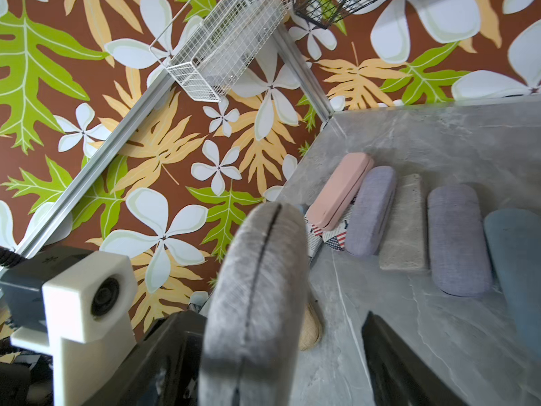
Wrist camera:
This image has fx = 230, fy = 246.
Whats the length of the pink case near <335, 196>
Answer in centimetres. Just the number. 16.0
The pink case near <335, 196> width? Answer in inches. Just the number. 2.5
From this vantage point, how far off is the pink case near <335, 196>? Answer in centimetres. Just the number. 43.7
